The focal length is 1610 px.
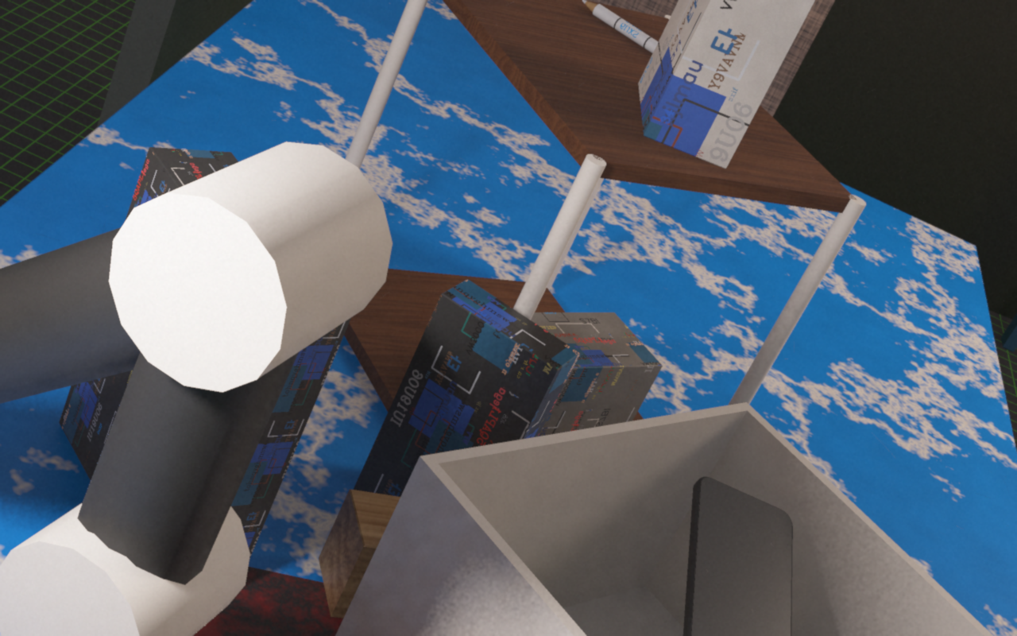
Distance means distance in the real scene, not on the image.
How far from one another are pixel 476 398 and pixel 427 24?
3.268 ft

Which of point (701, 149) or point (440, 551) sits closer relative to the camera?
point (440, 551)

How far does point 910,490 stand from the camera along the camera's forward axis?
147.9 cm

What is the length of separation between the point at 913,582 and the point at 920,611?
0.019 m

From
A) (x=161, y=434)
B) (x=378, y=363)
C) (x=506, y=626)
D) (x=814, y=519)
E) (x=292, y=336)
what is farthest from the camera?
(x=378, y=363)

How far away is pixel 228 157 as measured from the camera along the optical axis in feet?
3.297

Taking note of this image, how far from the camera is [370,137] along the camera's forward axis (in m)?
1.305

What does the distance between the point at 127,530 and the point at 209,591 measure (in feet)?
0.217

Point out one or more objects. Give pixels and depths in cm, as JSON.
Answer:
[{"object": "box", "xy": [468, 386], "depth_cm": 107.7}]

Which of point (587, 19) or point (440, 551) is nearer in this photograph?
point (440, 551)

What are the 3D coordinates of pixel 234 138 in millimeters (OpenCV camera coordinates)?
(-259, -169, 1524)

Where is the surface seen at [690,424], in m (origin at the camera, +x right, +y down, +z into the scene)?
(0.121, 0.070, 1.068)

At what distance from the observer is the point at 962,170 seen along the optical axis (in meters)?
4.104

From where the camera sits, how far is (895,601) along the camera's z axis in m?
1.032

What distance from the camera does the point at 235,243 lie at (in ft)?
2.093

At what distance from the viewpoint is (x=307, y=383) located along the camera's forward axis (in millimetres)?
929

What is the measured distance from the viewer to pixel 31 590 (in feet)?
2.451

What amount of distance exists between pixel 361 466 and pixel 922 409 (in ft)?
2.280
